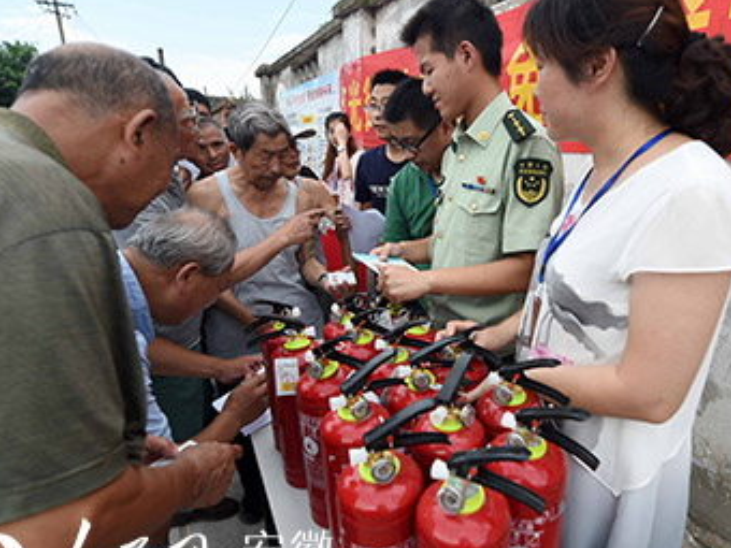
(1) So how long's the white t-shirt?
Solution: 59.3 centimeters
